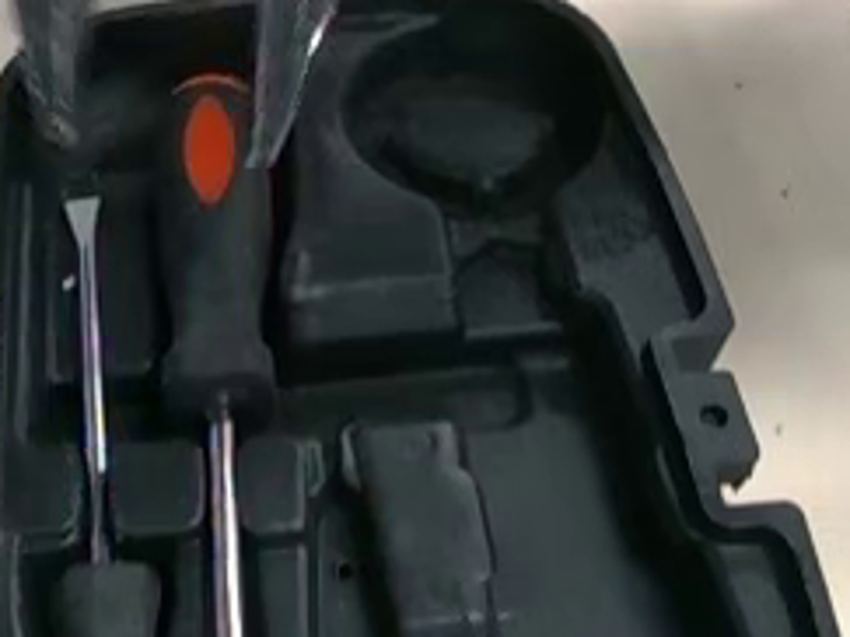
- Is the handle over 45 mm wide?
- no
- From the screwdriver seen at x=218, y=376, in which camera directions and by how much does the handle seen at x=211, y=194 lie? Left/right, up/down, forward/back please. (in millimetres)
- 4 mm left, then 35 mm up, then 28 mm forward
